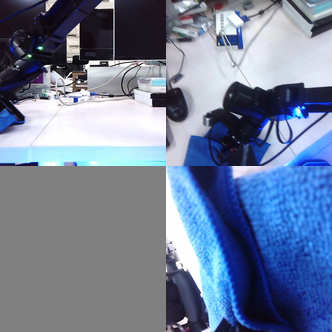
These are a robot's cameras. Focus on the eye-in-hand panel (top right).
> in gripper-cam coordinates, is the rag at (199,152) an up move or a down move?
Down.
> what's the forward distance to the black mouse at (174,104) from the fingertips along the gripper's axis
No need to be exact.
30 centimetres.
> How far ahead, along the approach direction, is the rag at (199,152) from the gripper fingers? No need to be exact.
21 centimetres.
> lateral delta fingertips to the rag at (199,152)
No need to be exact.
15 centimetres to the left.
